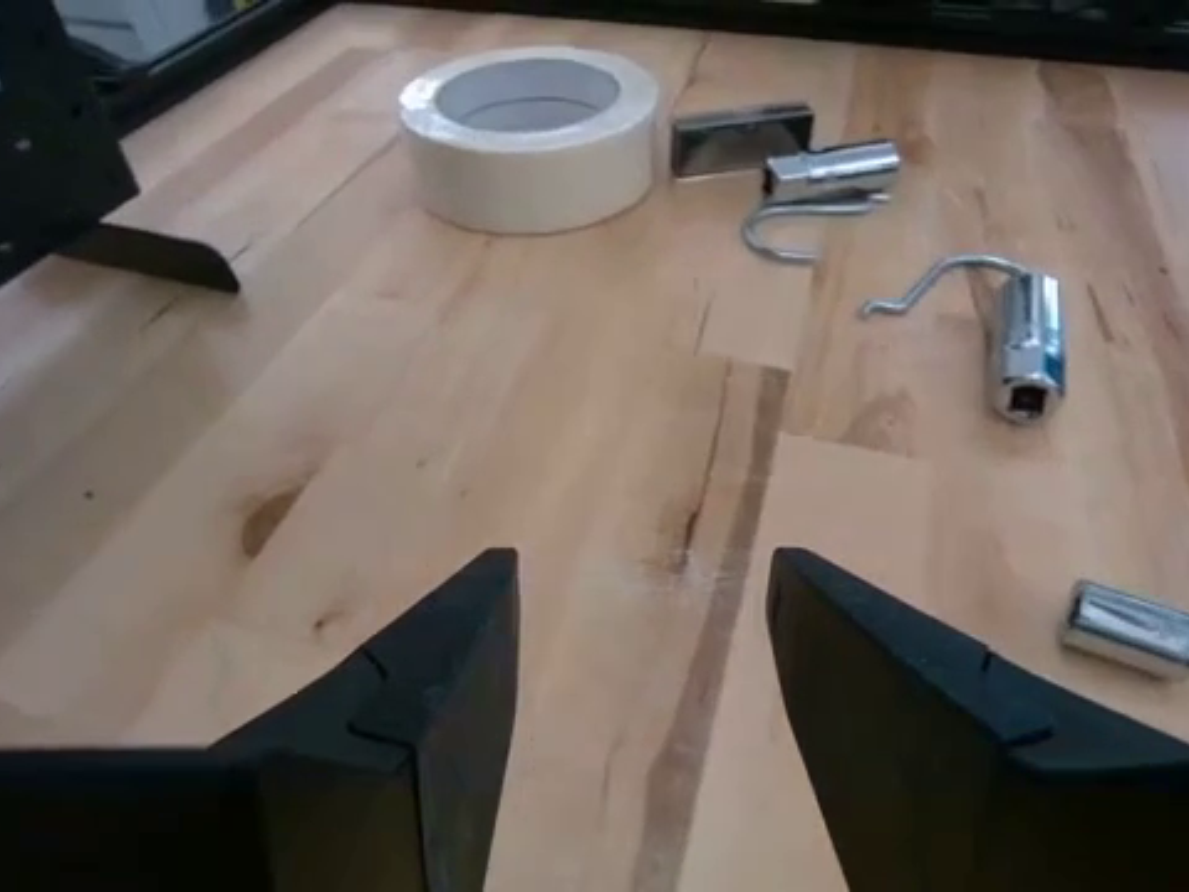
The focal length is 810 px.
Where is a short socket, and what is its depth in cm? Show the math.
Position in the image: (1138, 628)
Endpoints: (1126, 664), (1146, 601)
Size in pixels = √((1146 - 1126)² + (664 - 601)²) = 66 px
Physical size ≈ 1.6 cm
Distance from the camera = focal length × physical size / size in pixels = 810 × 1.6 / 66 = 19.6 cm
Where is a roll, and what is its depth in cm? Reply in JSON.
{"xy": [523, 105], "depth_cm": 39.1}
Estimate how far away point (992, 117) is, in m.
0.41
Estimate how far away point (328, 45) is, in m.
0.51
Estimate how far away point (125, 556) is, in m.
0.23
